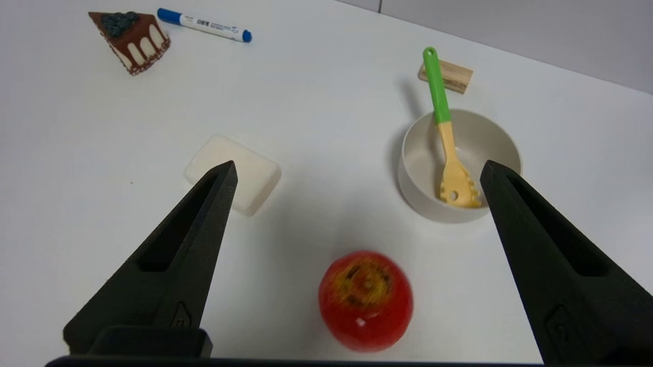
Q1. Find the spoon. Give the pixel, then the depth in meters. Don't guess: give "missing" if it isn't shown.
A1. (445, 137), 0.348 metres

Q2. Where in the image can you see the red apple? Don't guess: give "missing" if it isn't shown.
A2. (365, 299)

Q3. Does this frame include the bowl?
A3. Yes.

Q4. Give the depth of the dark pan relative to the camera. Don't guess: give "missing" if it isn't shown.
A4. missing

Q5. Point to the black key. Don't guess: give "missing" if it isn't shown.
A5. missing

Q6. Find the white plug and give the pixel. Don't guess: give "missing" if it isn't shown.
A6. missing

